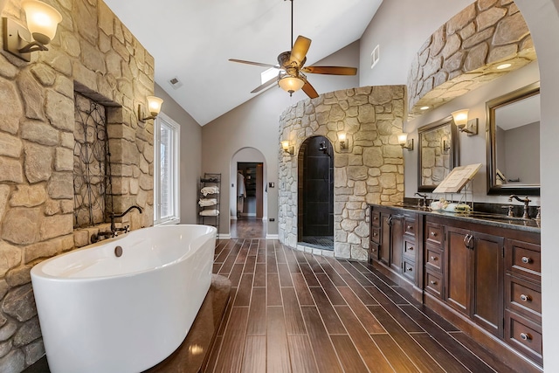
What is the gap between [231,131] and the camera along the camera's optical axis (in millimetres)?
5941

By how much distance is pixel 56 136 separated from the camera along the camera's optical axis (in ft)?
5.63

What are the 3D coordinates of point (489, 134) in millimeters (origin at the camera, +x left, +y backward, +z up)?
(-2111, -2439, 527)

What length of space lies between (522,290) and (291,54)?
2756 mm

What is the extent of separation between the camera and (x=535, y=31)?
3.71ft

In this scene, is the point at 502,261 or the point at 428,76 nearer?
the point at 502,261

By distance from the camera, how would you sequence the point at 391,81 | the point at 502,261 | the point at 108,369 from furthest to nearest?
the point at 391,81
the point at 502,261
the point at 108,369

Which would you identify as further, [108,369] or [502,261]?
[502,261]

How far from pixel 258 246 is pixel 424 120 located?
361 centimetres

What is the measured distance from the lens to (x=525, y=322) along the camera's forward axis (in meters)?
1.55

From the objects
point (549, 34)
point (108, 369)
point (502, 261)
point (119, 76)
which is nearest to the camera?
point (549, 34)

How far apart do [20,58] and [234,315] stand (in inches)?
94.3

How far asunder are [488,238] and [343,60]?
573 cm

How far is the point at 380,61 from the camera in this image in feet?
16.3

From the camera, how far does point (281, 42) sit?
14.2ft

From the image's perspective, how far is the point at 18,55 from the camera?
1.43 metres

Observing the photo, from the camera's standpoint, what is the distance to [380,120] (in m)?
4.10

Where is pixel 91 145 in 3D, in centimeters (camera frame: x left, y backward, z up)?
(181, -233, 39)

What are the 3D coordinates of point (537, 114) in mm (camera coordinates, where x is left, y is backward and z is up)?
(-2166, -2037, 601)

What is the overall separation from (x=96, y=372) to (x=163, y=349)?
1.12 ft

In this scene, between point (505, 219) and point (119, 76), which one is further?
point (119, 76)

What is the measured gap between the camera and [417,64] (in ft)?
10.5

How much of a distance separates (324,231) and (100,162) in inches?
174
